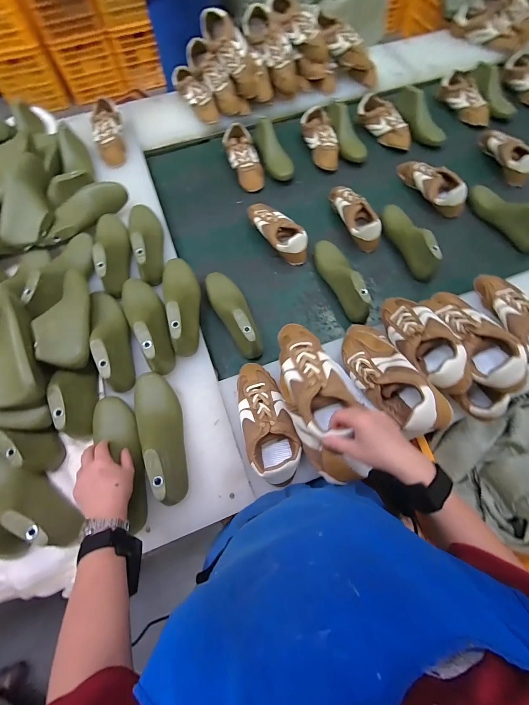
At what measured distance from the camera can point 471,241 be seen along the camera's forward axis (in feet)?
2.746

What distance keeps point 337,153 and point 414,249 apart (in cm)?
42.4

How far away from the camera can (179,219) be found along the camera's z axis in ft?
2.838

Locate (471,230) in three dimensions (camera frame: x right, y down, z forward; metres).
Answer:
(0.588, -0.346, 0.832)

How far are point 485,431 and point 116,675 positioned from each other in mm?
730

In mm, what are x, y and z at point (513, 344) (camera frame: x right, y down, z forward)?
(421, -13, 495)

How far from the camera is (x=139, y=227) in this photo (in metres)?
0.748

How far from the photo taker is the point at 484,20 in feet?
3.628

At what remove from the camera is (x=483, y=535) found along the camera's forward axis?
0.333 metres

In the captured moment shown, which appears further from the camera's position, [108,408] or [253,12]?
[253,12]

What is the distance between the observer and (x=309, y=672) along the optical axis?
16.1cm

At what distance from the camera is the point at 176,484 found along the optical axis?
19.60 inches

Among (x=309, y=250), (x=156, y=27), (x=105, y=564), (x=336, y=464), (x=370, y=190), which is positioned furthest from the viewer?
(x=156, y=27)

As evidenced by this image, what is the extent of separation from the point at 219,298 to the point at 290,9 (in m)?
0.994

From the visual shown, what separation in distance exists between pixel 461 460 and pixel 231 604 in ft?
2.124

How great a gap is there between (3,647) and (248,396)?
1.538 meters

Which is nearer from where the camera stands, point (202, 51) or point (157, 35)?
point (202, 51)

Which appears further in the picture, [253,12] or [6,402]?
[253,12]

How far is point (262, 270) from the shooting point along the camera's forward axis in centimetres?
77.4

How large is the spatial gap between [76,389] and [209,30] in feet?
3.721

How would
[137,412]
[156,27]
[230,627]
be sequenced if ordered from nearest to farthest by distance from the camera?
[230,627], [137,412], [156,27]

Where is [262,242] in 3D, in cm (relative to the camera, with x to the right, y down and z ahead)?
(-0.5, -30.0, 80.1)

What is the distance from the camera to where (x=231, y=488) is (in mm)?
538
